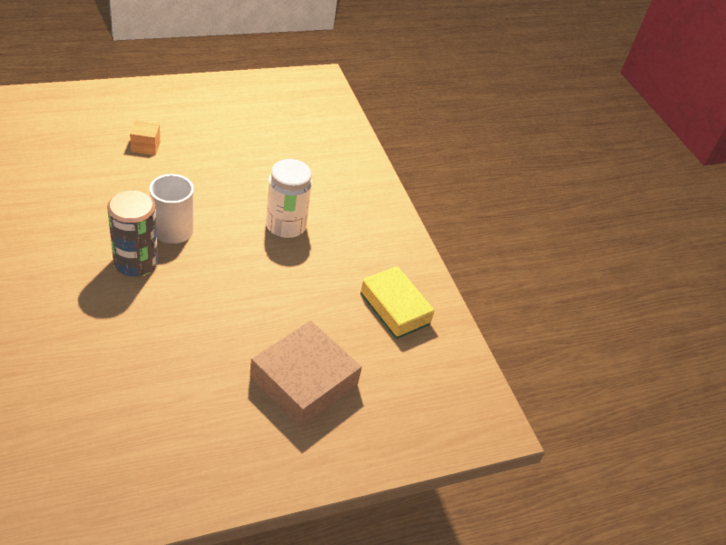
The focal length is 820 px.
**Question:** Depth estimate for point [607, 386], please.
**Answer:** It's 2.20 metres away.

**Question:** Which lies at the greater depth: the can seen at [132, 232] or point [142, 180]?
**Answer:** It would be point [142, 180].

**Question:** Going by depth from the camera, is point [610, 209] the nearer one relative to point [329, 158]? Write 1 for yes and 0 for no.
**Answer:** 0

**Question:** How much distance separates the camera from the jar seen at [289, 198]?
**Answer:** Around 1.26 metres.

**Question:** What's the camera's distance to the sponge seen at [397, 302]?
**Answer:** 1.23 metres.

